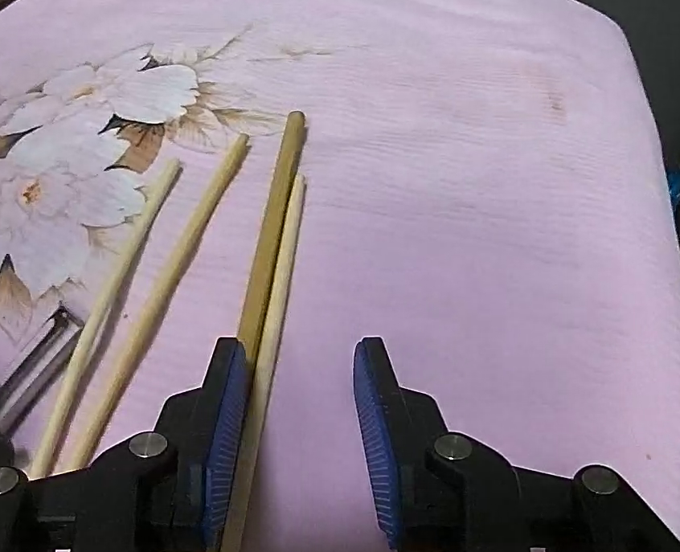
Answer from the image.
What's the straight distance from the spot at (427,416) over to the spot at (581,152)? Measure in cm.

approximately 15.5 cm

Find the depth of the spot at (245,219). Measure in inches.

approximately 6.7 in

